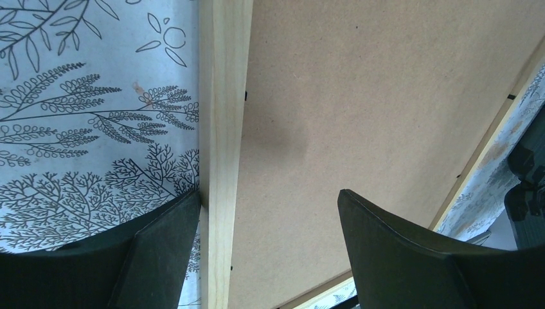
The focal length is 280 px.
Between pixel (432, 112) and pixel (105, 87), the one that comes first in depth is pixel (105, 87).
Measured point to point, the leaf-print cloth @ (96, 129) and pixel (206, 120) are 1.7 inches apart.
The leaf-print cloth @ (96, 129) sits 4.2 inches from the camera.
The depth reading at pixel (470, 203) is 18.5 inches.
